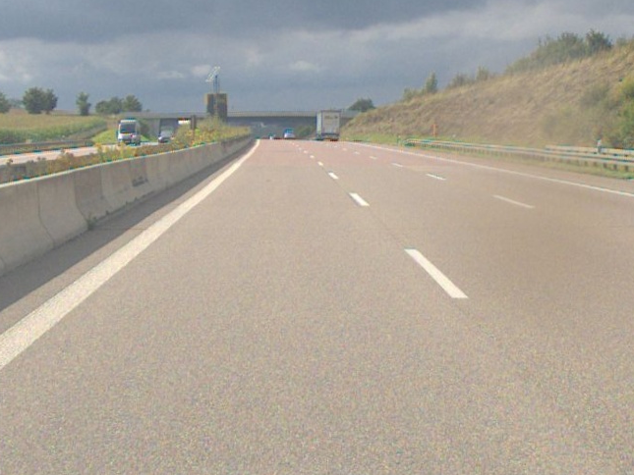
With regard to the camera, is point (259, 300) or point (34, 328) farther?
point (259, 300)

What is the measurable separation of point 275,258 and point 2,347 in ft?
26.6

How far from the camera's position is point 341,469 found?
7.34 meters

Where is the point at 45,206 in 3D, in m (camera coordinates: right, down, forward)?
(-3.43, -0.38, 20.19)

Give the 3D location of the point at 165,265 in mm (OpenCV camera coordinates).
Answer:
(-1703, 291, 17948)

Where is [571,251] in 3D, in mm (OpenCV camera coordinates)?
(3327, 171, 20708)

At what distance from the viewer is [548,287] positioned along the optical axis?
16.0m

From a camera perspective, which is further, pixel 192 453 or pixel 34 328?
pixel 34 328

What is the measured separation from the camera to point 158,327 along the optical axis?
12.3 m

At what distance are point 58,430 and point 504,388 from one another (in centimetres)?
288

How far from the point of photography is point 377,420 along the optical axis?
28.1 feet

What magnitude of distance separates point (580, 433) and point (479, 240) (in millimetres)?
14626

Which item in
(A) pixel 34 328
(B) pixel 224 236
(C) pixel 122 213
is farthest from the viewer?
(C) pixel 122 213

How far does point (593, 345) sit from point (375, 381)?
8.01 feet

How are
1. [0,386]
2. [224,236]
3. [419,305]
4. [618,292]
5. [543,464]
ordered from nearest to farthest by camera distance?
[543,464]
[0,386]
[419,305]
[618,292]
[224,236]

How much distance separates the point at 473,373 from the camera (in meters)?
10.3

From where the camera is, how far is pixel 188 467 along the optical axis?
24.1ft

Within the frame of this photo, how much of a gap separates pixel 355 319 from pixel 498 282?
3846mm

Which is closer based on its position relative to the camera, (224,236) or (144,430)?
(144,430)

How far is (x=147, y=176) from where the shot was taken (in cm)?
3511

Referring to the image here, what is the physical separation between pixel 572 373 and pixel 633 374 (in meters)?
0.40

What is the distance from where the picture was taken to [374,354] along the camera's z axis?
11.0 metres

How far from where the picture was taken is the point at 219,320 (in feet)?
42.2
